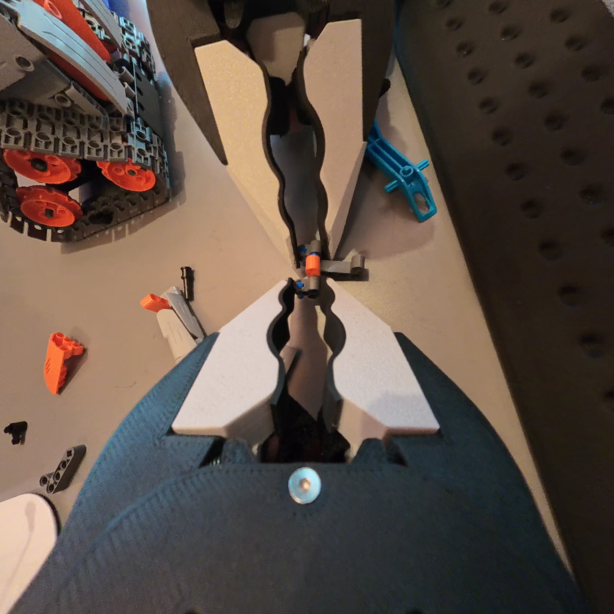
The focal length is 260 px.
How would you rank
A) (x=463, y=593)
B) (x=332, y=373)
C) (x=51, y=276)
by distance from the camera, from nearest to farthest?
(x=463, y=593) → (x=332, y=373) → (x=51, y=276)

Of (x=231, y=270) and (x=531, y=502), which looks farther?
(x=231, y=270)

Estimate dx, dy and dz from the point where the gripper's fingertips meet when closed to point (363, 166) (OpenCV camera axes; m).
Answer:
(0.037, -0.079, 0.021)

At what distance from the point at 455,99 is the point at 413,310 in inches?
4.78

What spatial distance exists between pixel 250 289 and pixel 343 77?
11.9 centimetres

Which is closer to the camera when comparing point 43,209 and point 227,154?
point 227,154

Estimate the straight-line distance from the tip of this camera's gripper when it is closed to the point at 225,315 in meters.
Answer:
0.063

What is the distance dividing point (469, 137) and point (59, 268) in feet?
1.047

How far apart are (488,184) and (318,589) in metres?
0.167

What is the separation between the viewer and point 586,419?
10.1cm

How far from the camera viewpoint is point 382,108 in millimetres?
179

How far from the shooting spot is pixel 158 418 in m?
0.065

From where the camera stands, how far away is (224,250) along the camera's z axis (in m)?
0.186

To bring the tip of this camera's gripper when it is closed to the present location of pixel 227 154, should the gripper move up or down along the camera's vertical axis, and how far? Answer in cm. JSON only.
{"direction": "up", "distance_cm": 5.4}

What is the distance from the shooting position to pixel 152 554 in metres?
0.041

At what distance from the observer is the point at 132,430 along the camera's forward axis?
2.46 inches

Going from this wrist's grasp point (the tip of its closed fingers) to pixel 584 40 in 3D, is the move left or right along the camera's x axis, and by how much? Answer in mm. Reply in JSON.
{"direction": "right", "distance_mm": 143}

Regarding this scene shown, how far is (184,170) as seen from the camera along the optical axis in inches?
8.38

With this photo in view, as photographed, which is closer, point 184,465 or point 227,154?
point 184,465

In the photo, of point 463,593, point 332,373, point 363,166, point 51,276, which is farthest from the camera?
point 51,276

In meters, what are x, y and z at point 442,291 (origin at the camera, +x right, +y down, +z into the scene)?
(0.076, -0.008, 0.143)

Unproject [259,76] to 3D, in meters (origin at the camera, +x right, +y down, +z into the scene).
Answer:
(-0.019, -0.094, 0.105)

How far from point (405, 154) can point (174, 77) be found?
0.437 feet

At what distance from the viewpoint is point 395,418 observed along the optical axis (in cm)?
6.5

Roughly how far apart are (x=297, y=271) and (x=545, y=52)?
17.6 cm

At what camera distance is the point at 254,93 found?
0.352 ft

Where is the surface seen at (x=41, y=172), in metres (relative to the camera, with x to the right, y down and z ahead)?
(-0.182, -0.092, 0.176)
